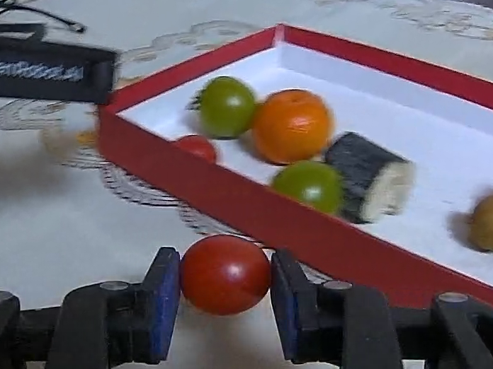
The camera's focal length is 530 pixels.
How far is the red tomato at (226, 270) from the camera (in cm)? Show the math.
Real size ≈ 2.1 cm
Edge pixels: (226, 235), (226, 316)
Apparent size = 316 − 235 = 81 px
Depth = focal length × real size / apparent size = 530 × 2.1 / 81 = 13.7 cm
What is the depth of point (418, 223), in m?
0.247
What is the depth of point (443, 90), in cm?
33.9
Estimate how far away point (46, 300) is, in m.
0.197
